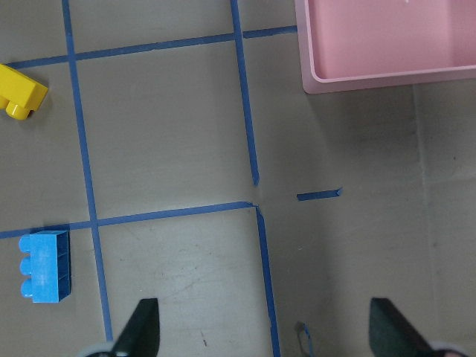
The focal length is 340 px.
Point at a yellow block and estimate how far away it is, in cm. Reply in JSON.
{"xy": [18, 91], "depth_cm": 46.5}
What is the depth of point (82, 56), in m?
0.49
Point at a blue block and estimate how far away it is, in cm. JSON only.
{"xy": [45, 265], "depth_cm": 47.2}
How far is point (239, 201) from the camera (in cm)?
49.7
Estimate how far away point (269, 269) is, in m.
0.50
